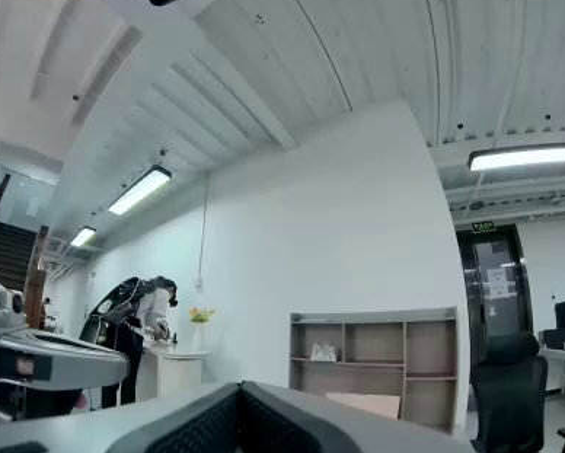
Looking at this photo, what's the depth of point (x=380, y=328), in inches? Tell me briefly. The z-distance from the camera to point (x=380, y=328) is 43 in.
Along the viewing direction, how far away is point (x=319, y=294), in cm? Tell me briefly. In this image, the depth of point (x=319, y=294) is roughly 134 cm.
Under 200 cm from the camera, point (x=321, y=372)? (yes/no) yes
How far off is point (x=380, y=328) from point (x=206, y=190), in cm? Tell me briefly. The vector from point (x=206, y=190) to point (x=380, y=328) has a length of 211 cm.
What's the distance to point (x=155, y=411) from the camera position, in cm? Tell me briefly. Point (x=155, y=411) lies at roughly 5 cm from the camera.
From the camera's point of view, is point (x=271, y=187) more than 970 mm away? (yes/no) yes
